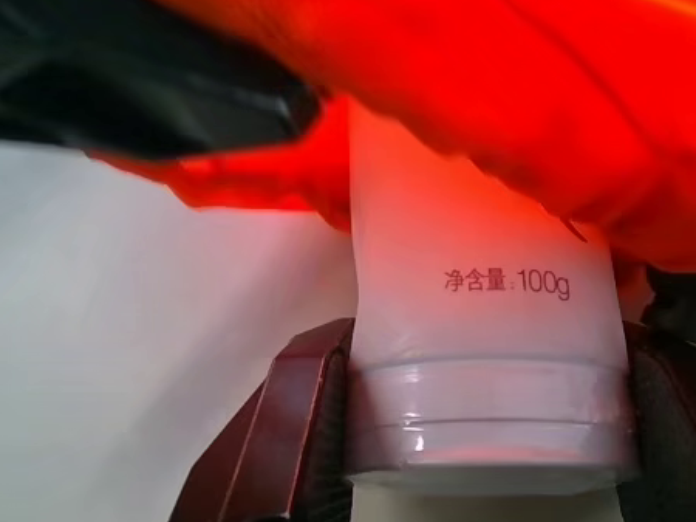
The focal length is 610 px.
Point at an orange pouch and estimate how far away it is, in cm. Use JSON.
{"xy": [579, 76], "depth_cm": 6.1}
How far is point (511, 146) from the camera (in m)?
0.06
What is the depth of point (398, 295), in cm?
8.1
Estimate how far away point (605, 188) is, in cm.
6.7
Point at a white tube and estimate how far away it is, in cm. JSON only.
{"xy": [470, 339], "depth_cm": 7.5}
